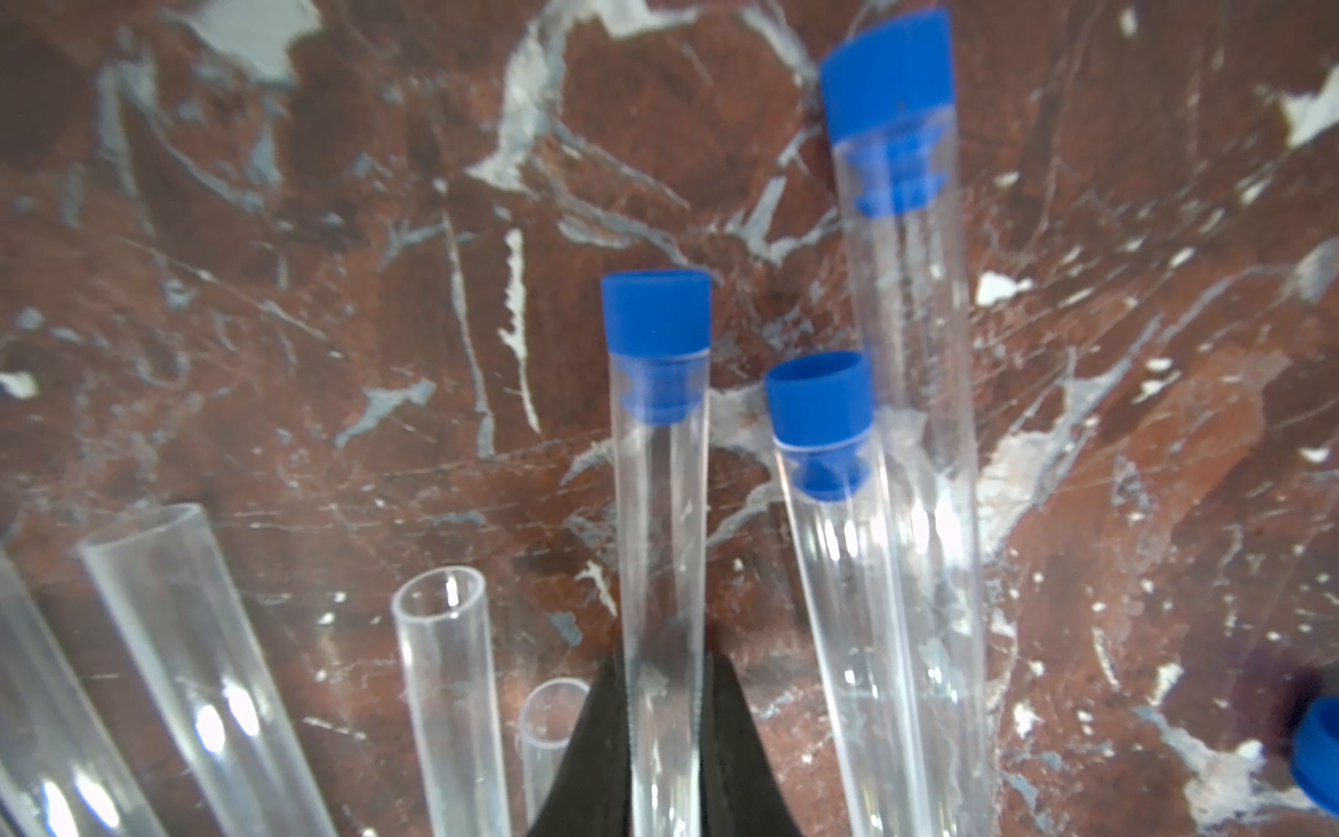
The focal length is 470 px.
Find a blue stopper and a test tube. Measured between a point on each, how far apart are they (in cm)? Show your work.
Blue stopper: at (820, 390), depth: about 6.9 cm
Test tube: at (662, 562), depth: about 8.7 cm
Difference in the image plane: about 3.7 cm
Depth difference = 8.7 - 6.9 = 1.8 cm
Distance = sqrt(difference in the image plane^2 + depth difference^2) = sqrt(3.7^2 + 1.8^2) = 4.1 cm
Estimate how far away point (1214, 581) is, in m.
0.091
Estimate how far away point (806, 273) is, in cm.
7.7
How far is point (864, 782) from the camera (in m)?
0.102
